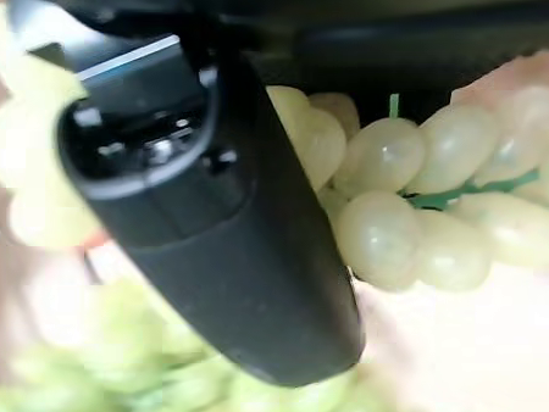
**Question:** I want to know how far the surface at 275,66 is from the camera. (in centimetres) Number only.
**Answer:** 6.6

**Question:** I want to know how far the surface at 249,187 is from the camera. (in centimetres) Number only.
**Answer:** 5.3

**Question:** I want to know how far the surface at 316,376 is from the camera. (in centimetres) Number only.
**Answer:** 8.6

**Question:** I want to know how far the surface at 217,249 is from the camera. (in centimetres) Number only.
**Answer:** 5.7

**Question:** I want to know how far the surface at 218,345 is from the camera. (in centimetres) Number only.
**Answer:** 7.4

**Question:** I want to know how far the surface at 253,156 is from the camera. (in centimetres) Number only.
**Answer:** 5.3

